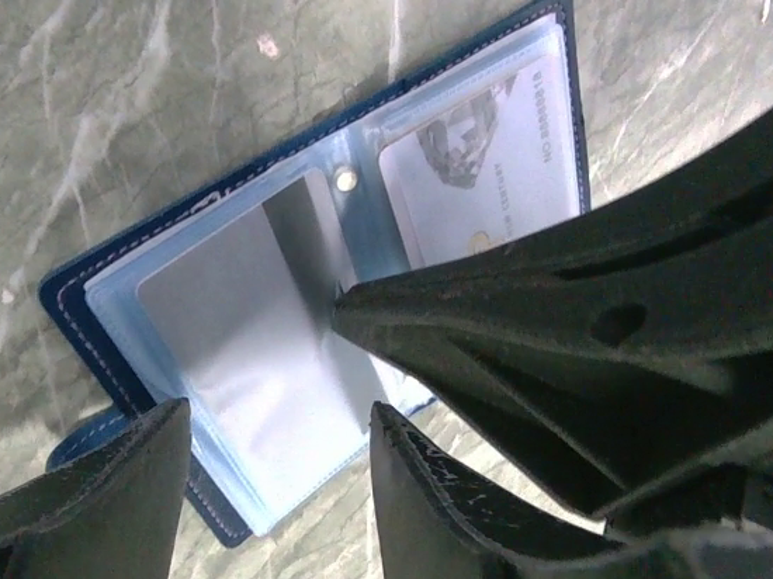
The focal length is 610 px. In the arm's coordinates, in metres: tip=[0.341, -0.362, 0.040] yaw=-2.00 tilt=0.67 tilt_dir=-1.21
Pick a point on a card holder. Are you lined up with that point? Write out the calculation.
Card holder: pixel (439, 172)
Going straight down, the gripper lands at: (251, 384)
Offset right in the picture: about 0.049 m
Offset up in the picture: about 0.053 m
Picture right, in the arm's axes = (cos(yaw), sin(yaw)) = (cos(-2.00), sin(-2.00)) = (-0.416, -0.909)
Picture up, in the arm's axes = (-sin(yaw), cos(yaw)) = (0.909, -0.416)
Move = offset right * picture right + offset up * picture up = 0.049 * (-0.416, -0.909) + 0.053 * (0.909, -0.416) = (0.028, -0.067) m
New position = tip + move = (0.341, -0.362) + (0.028, -0.067) = (0.369, -0.429) m
Distance to move = sqrt(0.028^2 + (-0.067)^2) = 0.073 m
Lined up (within 0.02 m)? 0.073 >= 0.02, so no
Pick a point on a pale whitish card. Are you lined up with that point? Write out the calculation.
Pale whitish card: pixel (481, 169)
Going straight down, the gripper lands at: (251, 384)
Offset right in the picture: about 0.063 m
Offset up in the picture: about 0.053 m
Picture right, in the arm's axes = (cos(yaw), sin(yaw)) = (cos(-2.00), sin(-2.00)) = (-0.416, -0.909)
Picture up, in the arm's axes = (-sin(yaw), cos(yaw)) = (0.909, -0.416)
Move = offset right * picture right + offset up * picture up = 0.063 * (-0.416, -0.909) + 0.053 * (0.909, -0.416) = (0.022, -0.079) m
New position = tip + move = (0.341, -0.362) + (0.022, -0.079) = (0.363, -0.441) m
Distance to move = sqrt(0.022^2 + (-0.079)^2) = 0.082 m
Lined up (within 0.02 m)? 0.082 >= 0.02, so no
